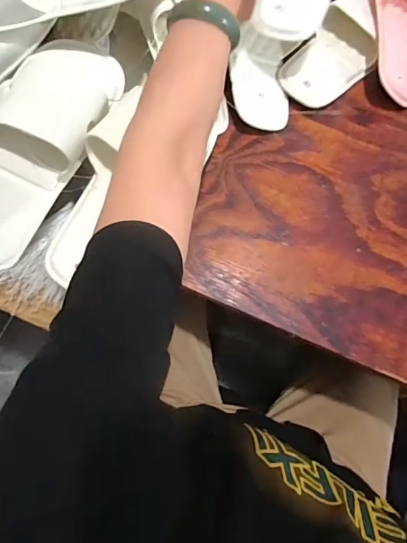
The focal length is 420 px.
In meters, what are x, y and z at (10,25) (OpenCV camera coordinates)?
(-0.209, -0.265, 0.412)

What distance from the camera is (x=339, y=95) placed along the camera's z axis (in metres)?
0.51

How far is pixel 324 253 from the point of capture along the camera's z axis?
0.46 metres

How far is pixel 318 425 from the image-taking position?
0.61 meters

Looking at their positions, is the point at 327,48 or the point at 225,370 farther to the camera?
the point at 225,370

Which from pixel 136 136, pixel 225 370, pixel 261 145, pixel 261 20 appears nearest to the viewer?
pixel 136 136

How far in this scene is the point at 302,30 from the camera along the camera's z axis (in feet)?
1.44

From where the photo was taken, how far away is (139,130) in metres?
0.29

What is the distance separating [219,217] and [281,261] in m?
0.09

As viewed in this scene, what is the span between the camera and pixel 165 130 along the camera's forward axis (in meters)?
0.29

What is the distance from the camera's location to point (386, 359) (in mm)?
441

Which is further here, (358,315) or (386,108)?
(386,108)

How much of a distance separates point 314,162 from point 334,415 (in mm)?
346

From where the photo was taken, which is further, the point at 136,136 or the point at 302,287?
the point at 302,287

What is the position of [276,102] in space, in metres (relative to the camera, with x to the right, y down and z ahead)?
(0.089, -0.206, 0.493)

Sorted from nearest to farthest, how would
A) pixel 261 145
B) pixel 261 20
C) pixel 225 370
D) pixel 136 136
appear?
1. pixel 136 136
2. pixel 261 20
3. pixel 261 145
4. pixel 225 370

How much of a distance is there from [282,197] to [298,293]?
0.11m

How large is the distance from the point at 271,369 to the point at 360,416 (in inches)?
24.73

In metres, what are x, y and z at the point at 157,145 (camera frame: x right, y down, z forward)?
(-0.033, -0.091, 0.290)

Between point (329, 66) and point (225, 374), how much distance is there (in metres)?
0.94

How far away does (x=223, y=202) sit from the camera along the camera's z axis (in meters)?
0.48

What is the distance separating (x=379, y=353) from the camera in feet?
1.45

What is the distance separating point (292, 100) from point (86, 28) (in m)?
0.28
